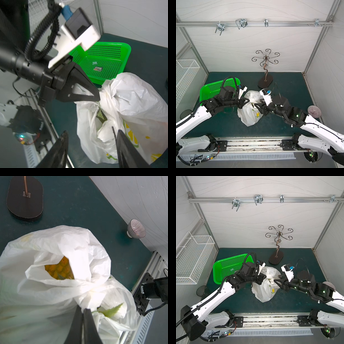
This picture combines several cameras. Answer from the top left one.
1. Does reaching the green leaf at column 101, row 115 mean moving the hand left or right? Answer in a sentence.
I'm going with right.
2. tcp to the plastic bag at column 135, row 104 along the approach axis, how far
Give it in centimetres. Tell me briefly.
Close to 7.8 centimeters.
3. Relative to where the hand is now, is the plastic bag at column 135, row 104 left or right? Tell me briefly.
Right, I think.
